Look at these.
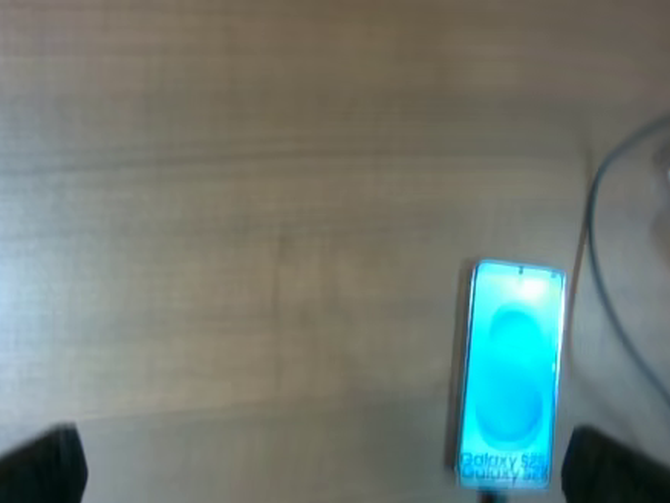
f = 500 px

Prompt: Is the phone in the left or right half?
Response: right

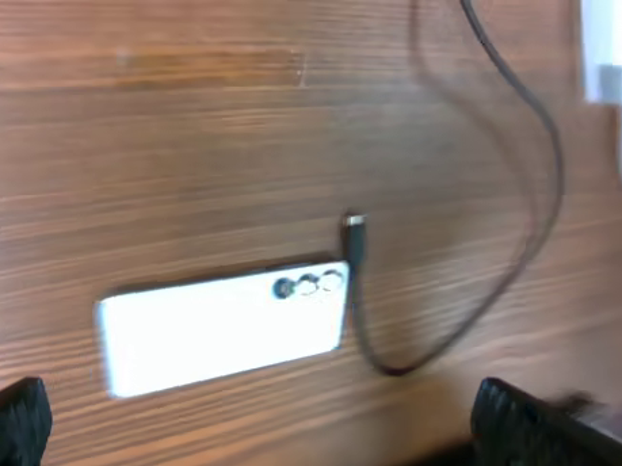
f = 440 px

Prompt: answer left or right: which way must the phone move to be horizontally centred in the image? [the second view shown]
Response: right

